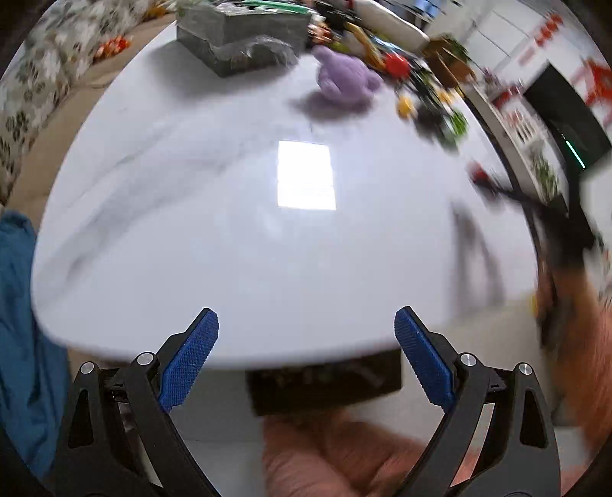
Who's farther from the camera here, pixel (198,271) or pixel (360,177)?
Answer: Pixel (360,177).
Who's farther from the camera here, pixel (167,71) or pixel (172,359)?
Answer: Pixel (167,71).
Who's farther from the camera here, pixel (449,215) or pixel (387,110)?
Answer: Pixel (387,110).
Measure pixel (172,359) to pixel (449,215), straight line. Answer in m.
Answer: 0.283 m.
